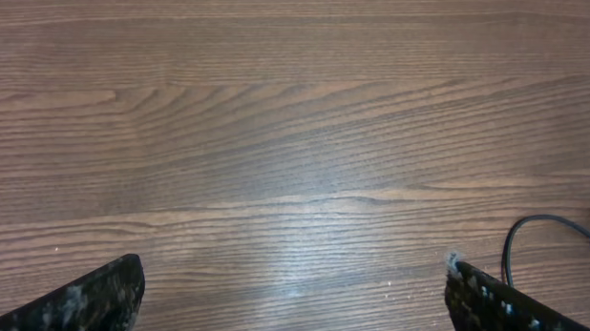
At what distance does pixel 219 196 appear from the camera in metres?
0.276

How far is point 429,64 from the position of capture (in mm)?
355

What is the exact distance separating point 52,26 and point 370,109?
33.8cm

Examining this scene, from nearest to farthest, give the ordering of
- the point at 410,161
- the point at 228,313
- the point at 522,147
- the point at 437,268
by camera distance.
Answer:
the point at 228,313 < the point at 437,268 < the point at 410,161 < the point at 522,147

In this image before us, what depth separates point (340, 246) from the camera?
10.71 inches

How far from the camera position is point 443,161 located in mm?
313

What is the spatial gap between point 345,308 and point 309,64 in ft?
0.798

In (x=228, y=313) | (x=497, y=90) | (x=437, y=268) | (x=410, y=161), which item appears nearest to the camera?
(x=228, y=313)

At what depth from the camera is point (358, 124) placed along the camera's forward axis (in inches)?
12.46

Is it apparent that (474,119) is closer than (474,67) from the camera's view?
Yes

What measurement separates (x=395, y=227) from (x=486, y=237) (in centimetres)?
9.0

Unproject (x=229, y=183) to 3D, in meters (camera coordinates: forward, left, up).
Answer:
(0.281, 0.059, -0.016)

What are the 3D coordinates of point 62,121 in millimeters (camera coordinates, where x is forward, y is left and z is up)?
(284, 212, 40)

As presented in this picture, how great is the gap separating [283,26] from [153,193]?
22.7cm

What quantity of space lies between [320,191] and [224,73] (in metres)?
0.156

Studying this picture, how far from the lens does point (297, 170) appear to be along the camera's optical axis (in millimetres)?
292

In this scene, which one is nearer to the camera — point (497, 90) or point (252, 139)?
point (252, 139)

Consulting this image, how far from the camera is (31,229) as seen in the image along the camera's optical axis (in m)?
0.250

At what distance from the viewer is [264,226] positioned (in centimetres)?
27.1

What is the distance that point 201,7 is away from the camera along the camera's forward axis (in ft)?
1.141

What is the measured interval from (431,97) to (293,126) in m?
0.159

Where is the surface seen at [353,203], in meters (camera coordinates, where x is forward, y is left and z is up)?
(0.287, -0.054, -0.035)

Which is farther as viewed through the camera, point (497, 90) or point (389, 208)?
point (497, 90)
